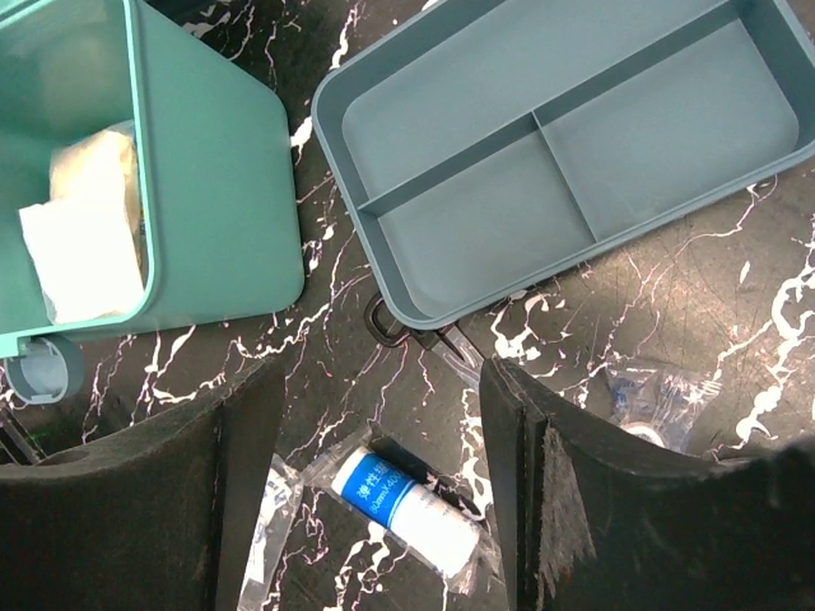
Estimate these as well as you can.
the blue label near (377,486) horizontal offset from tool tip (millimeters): 8 left
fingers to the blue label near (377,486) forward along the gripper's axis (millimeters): 18
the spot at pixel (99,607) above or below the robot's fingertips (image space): below
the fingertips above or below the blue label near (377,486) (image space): above
